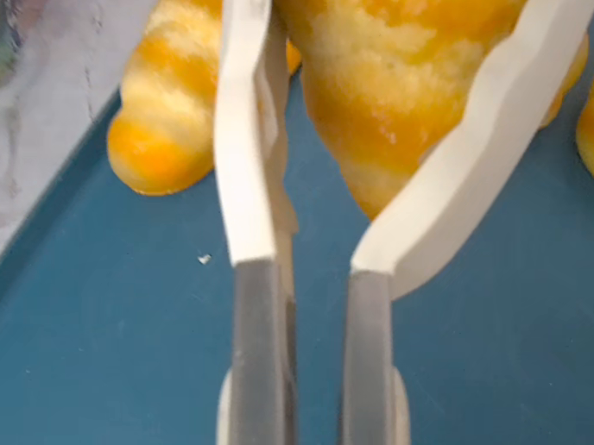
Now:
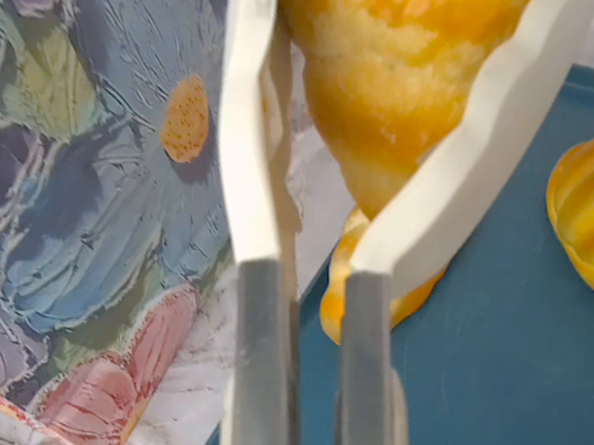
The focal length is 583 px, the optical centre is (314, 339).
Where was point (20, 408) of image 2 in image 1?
out of view
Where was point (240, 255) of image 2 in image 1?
moved
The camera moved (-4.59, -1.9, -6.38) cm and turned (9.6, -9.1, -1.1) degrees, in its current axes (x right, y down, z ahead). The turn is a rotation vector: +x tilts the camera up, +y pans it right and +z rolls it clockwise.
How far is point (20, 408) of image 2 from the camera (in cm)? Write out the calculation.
Same point in image 1: out of view, so can't triangulate
Depth ≈ 25.2 cm
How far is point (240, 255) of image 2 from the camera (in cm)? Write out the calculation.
Same point in image 1: it moved, so can't triangulate
Depth ≈ 8.3 cm
